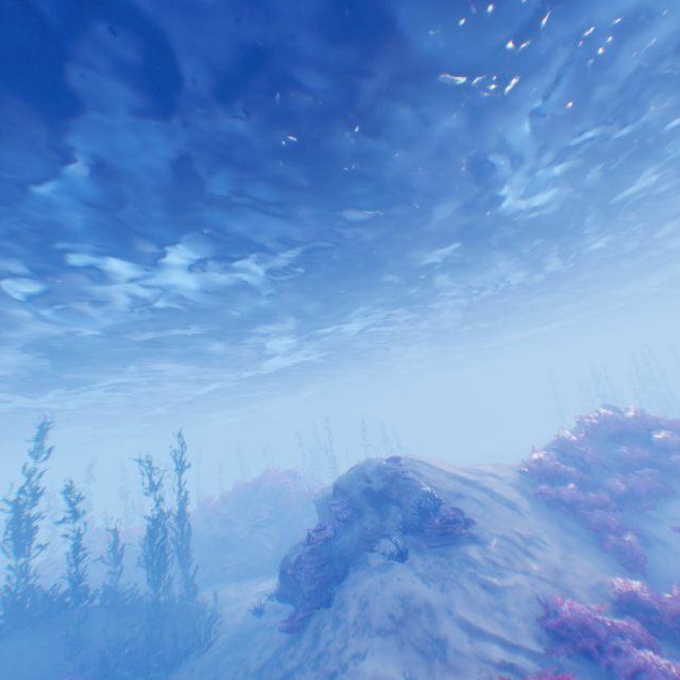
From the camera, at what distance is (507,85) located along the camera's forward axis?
8.10 m

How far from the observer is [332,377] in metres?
40.5

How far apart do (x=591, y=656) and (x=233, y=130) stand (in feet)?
42.7

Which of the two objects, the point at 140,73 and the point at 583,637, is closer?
the point at 140,73

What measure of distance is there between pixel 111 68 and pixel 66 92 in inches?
40.8

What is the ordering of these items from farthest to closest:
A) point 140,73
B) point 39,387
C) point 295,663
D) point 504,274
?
point 39,387
point 504,274
point 295,663
point 140,73

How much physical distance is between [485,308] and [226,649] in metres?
24.6

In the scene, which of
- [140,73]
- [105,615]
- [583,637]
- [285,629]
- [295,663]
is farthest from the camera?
[105,615]

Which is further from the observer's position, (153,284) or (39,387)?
(39,387)

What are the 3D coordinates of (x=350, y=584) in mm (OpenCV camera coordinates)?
(280, 6576, 9247)

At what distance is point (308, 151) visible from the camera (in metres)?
8.71

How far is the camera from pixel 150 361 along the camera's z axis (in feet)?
70.1

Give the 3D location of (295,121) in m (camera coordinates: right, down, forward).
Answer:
(-1.04, -5.00, 7.83)

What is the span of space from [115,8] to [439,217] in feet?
34.4

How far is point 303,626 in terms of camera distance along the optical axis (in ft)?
29.3

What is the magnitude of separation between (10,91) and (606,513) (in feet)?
57.1

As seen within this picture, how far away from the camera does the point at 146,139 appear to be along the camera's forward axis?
749 centimetres

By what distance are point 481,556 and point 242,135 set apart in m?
12.1

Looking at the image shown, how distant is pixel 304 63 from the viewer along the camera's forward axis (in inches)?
263

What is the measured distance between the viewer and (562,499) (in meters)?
11.4

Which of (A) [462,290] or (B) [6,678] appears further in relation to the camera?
(A) [462,290]

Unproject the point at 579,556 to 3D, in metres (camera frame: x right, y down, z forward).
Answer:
(6.53, 5.89, 9.34)

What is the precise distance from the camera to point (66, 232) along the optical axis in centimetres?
960
